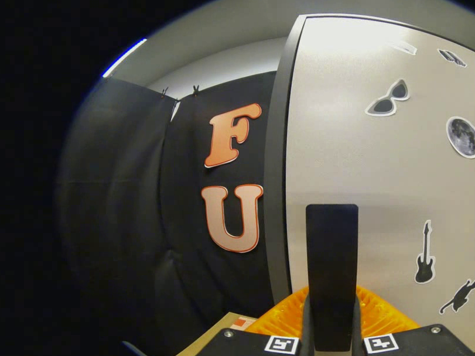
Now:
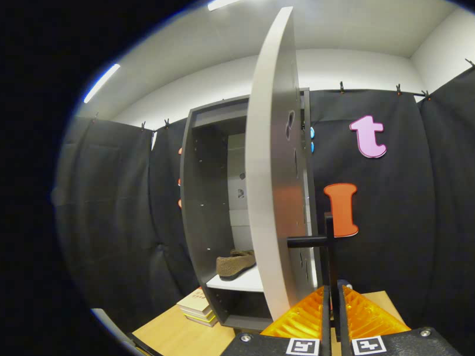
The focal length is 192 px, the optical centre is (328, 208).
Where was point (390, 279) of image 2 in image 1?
hidden
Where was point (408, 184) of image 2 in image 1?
out of view
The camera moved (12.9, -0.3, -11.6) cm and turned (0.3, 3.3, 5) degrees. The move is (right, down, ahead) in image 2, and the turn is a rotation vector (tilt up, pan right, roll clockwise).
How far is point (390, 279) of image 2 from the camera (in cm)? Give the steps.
Match in image 1: hidden, so can't triangulate
Depth ≈ 78.1 cm
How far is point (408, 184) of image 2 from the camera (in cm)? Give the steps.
Match in image 1: out of view, so can't triangulate
Depth ≈ 78.5 cm
